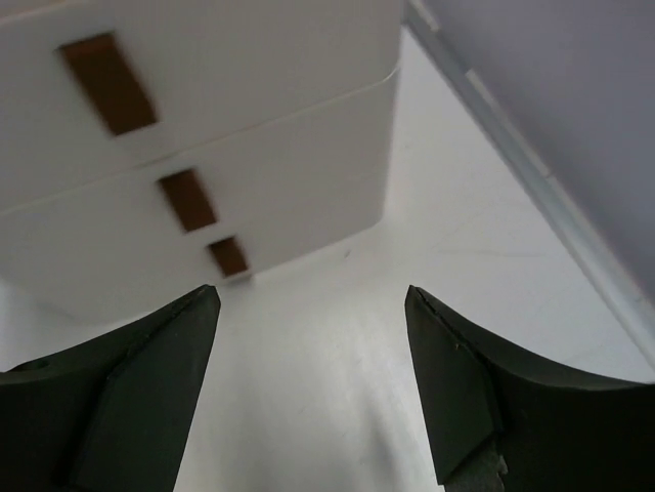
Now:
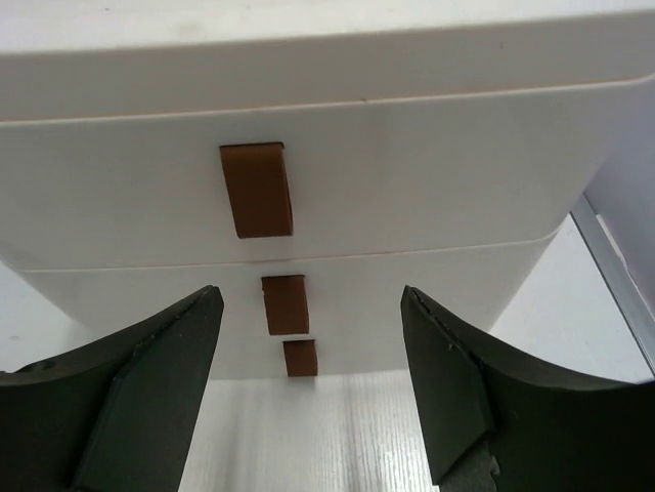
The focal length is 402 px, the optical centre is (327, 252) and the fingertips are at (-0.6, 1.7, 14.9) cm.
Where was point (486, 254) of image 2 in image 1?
[348, 105]
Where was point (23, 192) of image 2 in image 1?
out of view
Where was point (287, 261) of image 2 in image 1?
[173, 157]
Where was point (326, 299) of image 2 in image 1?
[229, 188]
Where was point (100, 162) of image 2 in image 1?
out of view
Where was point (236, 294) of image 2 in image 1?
[143, 205]
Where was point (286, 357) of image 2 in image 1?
[217, 261]
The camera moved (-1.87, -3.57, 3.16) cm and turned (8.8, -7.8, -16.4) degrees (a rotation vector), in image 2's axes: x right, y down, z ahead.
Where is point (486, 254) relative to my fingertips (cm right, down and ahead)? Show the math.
Same point in image 1: (348, 105)
Lens distortion: small
With the camera's turn undone = (348, 105) rotated by (-8.8, 7.8, 16.4) degrees = (433, 188)
Parallax in y = 188 − 254 = -66 px
Pixels from centre = 188 − 252 = -64 px
Depth = (focal length × move down − pixels from centre × move ahead) ÷ parallax = (402 × (-3.57) − (-64) × 3.16) ÷ (-66) = (-1435.14 − (-202.24)) ÷ (-66) = -1232.9 ÷ (-66) = 18.7 cm
Right of the camera = (x − centre x) × depth ÷ focal length = (486 − 327) × 18.7 ÷ 402 = 7.4 cm
Down from the camera = (y − centre y) × depth ÷ focal length = (254 − 252) × 18.7 ÷ 402 = 0.1 cm
From the fingertips = (right, down, depth) − fingertips = (7.4, 0.1, 18.7) − (-0.6, 1.7, 14.9) = (8.0, -1.6, 3.8) cm
Between the fingers? no
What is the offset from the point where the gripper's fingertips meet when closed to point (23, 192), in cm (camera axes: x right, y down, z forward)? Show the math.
Same point in image 1: out of view, so can't triangulate
Depth ≈ 14.1 cm
Right of the camera ≈ -10.9 cm
Down from the camera ≈ -2.1 cm
From the fingertips = (right, down, depth) − fingertips = (-10.9, -2.1, 14.1) − (-0.6, 1.7, 14.9) = (-10.3, -3.8, -0.8) cm
Between the fingers? no
